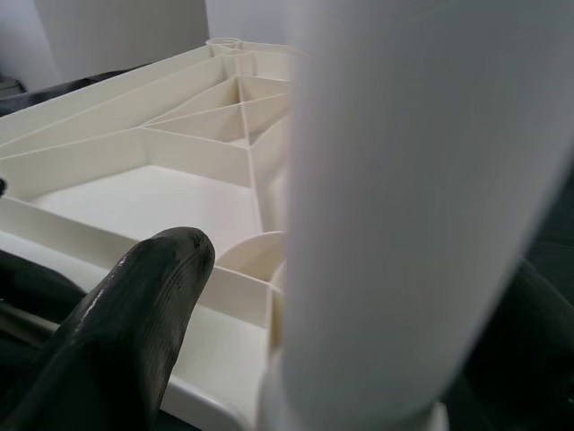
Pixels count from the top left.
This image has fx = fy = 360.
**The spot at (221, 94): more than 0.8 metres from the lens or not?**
No.

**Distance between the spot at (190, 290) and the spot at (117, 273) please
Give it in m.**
Approx. 0.015 metres.

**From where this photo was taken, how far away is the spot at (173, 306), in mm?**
Approx. 69 millimetres.

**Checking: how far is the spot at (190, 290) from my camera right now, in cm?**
Approx. 7.6 centimetres.

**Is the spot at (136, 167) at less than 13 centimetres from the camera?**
No.

